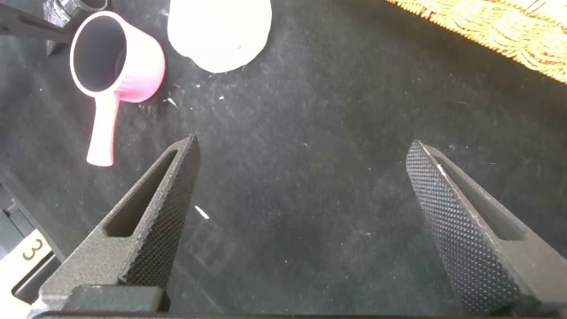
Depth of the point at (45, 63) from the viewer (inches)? It's about 16.1 in away.
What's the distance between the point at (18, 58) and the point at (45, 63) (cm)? About 6.4 cm.
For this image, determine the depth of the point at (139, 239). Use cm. The camera is 7.7 cm from the point at (139, 239).
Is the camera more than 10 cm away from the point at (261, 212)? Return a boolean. True
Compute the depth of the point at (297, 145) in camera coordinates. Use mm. Its depth is about 272 mm.
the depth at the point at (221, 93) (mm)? I'd estimate 304 mm.
